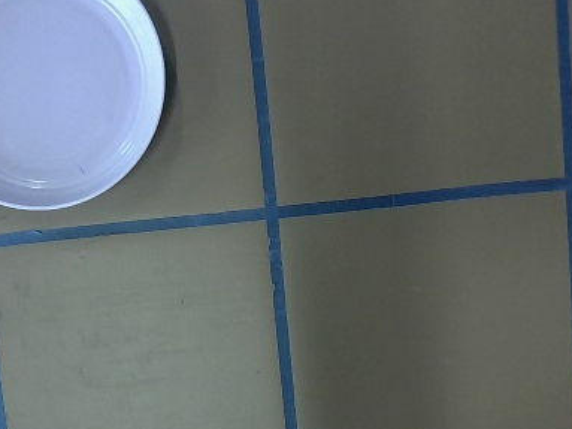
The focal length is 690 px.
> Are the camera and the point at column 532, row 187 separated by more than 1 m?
nope
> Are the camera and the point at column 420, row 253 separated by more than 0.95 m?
nope
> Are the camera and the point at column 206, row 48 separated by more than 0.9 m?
nope
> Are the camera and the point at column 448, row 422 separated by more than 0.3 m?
yep
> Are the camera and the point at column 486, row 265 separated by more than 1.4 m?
nope
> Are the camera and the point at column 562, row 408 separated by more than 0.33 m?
yep
